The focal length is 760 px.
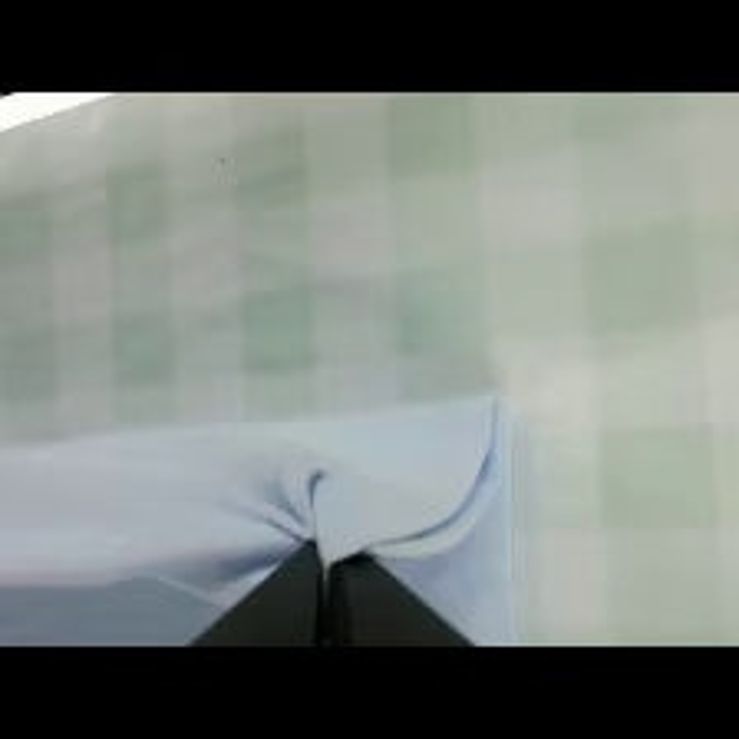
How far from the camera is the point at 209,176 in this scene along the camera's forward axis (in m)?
0.367

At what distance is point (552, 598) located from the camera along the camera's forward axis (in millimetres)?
298

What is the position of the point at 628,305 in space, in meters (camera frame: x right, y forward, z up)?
(0.117, 0.287, 0.040)

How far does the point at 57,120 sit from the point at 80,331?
0.114 metres

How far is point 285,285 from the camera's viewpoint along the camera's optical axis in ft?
1.148

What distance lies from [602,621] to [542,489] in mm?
54

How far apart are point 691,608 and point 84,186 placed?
0.345m

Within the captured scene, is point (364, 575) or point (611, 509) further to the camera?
point (611, 509)

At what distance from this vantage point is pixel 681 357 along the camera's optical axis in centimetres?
27.9

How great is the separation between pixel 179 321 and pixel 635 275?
0.208 m

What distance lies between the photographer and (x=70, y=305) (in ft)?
1.327

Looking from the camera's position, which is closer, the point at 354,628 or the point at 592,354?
the point at 354,628

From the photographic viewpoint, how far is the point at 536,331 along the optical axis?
0.989ft

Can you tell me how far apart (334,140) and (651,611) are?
235 millimetres

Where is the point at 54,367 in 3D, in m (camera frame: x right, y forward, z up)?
(-0.144, 0.409, 0.024)

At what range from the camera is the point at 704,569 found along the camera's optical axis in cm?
27.5

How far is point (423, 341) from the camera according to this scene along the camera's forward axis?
1.055ft

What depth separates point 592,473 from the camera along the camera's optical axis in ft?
0.958

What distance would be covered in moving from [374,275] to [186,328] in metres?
0.101

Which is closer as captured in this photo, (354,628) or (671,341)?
(354,628)

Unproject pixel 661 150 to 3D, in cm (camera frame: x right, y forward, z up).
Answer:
(12.7, 28.2, 9.7)
